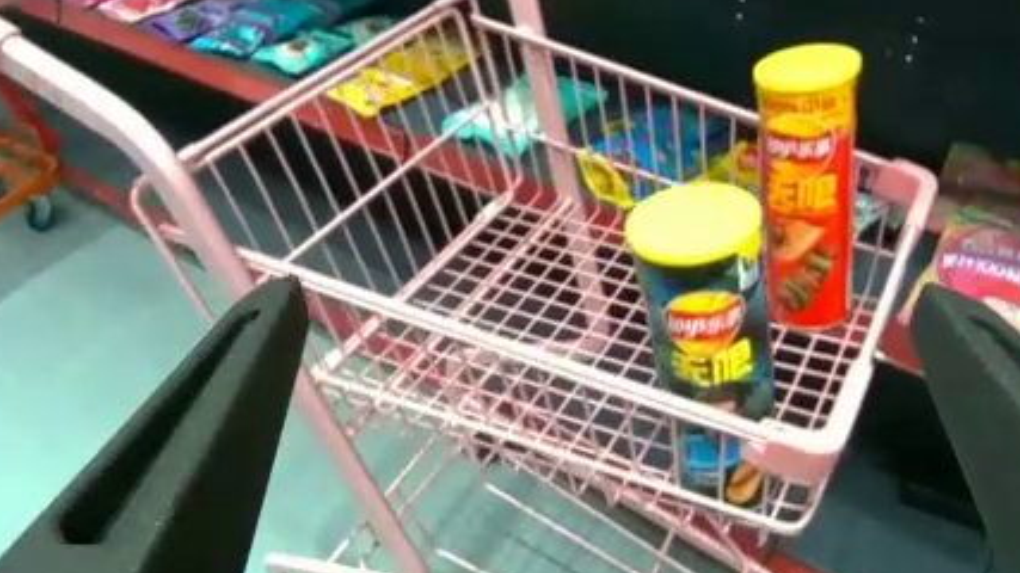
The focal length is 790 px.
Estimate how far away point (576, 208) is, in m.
0.82
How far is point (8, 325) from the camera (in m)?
1.61
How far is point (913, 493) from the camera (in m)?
1.08
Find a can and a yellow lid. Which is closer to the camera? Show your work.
Can: at (808, 75), depth ~ 50.5 cm
Yellow lid: at (696, 223), depth ~ 39.2 cm
Compare the depths: 39.2 < 50.5
Closer: yellow lid
